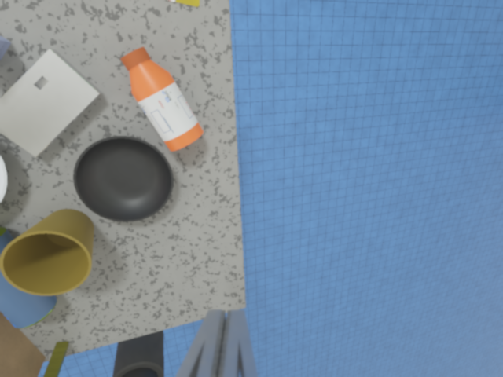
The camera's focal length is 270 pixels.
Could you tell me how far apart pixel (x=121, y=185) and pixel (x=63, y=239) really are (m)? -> 0.112
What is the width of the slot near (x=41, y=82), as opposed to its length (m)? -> 0.007
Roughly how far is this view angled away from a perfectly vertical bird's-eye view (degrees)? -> 28
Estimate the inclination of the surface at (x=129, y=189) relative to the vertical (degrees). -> 90
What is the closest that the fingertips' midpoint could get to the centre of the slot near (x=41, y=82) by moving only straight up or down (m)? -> 0.155
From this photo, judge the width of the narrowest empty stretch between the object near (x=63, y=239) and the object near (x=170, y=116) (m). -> 0.145
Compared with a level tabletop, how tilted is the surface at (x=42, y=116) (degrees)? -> 0
